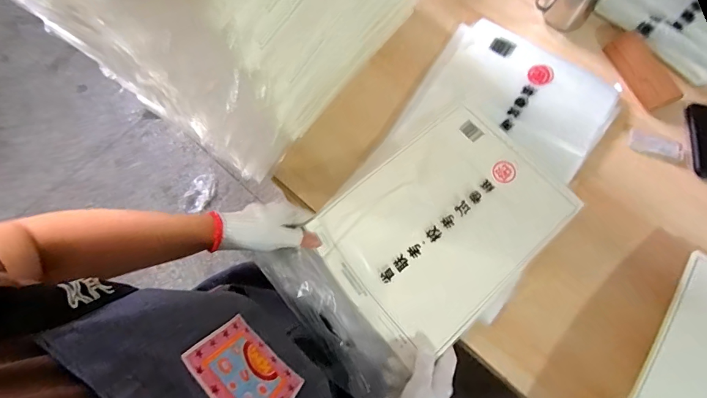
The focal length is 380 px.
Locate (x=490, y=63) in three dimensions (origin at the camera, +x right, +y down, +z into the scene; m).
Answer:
(0.252, -0.248, 0.690)

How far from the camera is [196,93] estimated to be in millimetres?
347

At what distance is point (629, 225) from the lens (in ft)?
2.00

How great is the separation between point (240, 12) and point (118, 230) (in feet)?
0.87

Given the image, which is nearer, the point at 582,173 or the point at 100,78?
the point at 582,173

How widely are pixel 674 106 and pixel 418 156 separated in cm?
48.3

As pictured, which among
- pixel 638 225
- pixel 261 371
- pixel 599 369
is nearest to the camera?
pixel 261 371

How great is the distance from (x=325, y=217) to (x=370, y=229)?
0.240 ft

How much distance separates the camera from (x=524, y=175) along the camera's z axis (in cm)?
61.3

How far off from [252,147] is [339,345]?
27.8 centimetres

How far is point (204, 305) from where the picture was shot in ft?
1.02

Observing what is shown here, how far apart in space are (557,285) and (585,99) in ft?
1.09

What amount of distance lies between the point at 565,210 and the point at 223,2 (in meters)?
0.55

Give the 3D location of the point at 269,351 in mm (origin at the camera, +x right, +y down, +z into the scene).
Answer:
(-71, 129, 328)

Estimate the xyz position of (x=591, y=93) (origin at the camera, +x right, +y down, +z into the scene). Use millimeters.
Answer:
(426, -188, 667)

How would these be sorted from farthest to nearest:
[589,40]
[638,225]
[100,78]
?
[100,78] → [589,40] → [638,225]

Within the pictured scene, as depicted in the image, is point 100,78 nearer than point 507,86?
No

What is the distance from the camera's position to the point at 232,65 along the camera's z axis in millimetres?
344

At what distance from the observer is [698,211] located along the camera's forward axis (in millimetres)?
608

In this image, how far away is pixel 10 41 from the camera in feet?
5.56

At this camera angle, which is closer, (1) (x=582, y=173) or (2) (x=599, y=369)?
(2) (x=599, y=369)

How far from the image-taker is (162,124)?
5.111 ft

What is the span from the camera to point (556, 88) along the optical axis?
670 millimetres
